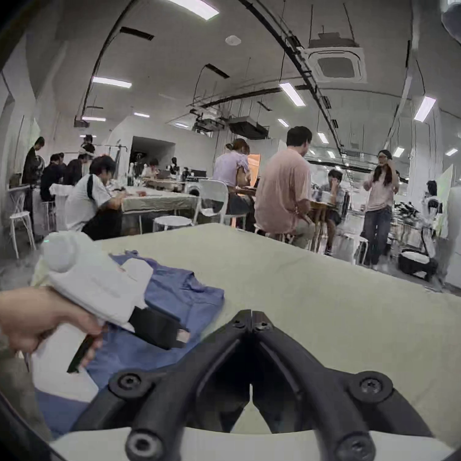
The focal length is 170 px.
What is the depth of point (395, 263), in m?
2.436
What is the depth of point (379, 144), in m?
5.936
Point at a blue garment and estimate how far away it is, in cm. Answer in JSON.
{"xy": [174, 289], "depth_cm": 41.4}
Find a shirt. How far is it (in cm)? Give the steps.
Position in the image: (286, 180)
Opposite edges: (259, 183), (305, 199)
Apparent size = √((305 − 259)² + (199 − 183)²) = 49 px
Physical size ≈ 38.5 cm
Depth = focal length × physical size / apparent size = 170 × 38.5 / 49 = 133.6 cm
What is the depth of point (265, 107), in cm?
644.9
